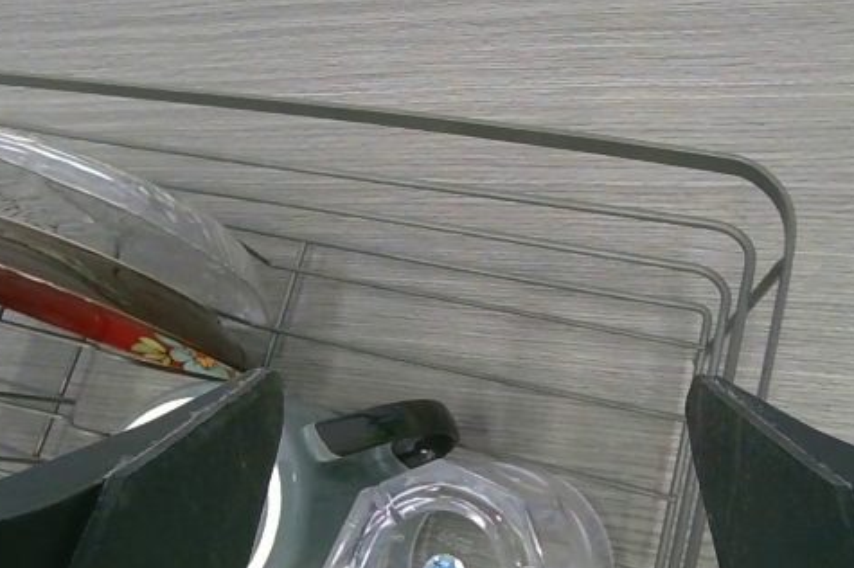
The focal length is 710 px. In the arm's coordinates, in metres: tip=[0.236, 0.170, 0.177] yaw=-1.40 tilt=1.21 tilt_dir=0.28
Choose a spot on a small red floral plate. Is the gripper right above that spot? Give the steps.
Small red floral plate: pixel (53, 281)
Where the gripper would land: (592, 466)
Error right in the picture ≈ -0.149 m
Error up in the picture ≈ 0.046 m
Picture right, in the arm's axes = (cos(yaw), sin(yaw)) = (cos(-1.40), sin(-1.40)) = (0.170, -0.985)
Picture up, in the arm's axes = (-sin(yaw), cos(yaw)) = (0.985, 0.170)
Move = error right * picture right + error up * picture up = -0.149 * (0.170, -0.985) + 0.046 * (0.985, 0.170) = (0.020, 0.155) m
Target = tip + move = (0.236, 0.170) + (0.020, 0.155) = (0.256, 0.325) m
Length of the move = sqrt(0.020^2 + 0.155^2) = 0.156 m
Lined up (within 0.02 m)? 0.156 >= 0.02, so no
